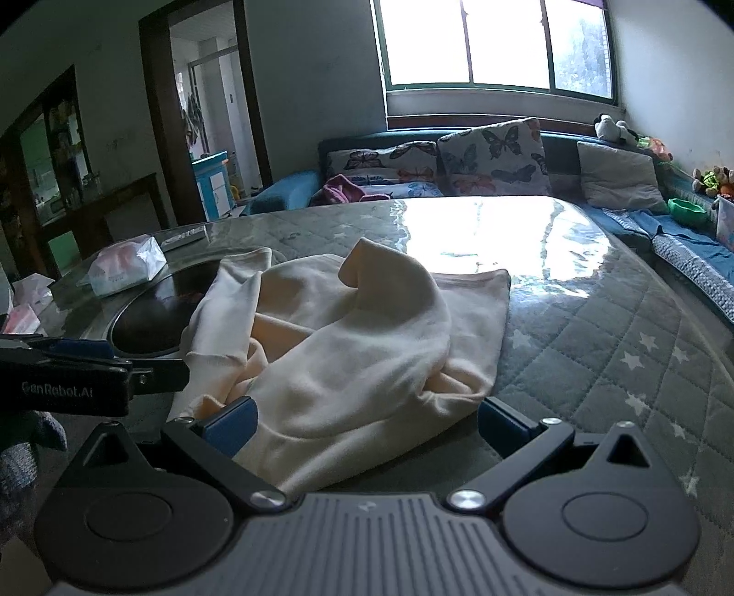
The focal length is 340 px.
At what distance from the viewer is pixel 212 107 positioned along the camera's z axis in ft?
10.939

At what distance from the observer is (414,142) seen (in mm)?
1675

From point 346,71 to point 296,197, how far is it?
955 mm

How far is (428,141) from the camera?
5.485 ft

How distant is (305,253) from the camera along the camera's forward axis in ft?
1.494

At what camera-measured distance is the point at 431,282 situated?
0.986 feet

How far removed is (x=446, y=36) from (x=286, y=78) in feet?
4.410

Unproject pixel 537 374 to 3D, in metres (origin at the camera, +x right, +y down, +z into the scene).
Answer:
(0.126, 0.042, 0.226)

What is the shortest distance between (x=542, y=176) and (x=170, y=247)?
1.813 m

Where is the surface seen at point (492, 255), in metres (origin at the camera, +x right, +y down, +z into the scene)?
(0.153, -0.076, 0.393)

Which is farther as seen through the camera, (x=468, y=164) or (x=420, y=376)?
(x=468, y=164)

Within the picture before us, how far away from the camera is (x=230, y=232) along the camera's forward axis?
600 millimetres

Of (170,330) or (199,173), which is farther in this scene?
(199,173)

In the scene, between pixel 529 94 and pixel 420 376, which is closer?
pixel 420 376

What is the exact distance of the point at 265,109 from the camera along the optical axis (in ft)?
5.804

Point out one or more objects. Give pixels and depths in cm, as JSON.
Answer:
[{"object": "green quilted table cover", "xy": [597, 349], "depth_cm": 23.5}, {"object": "crumpled cream garment", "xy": [349, 353], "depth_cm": 24.2}]

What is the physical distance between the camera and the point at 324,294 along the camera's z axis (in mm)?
340

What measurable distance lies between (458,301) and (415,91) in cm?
249.6
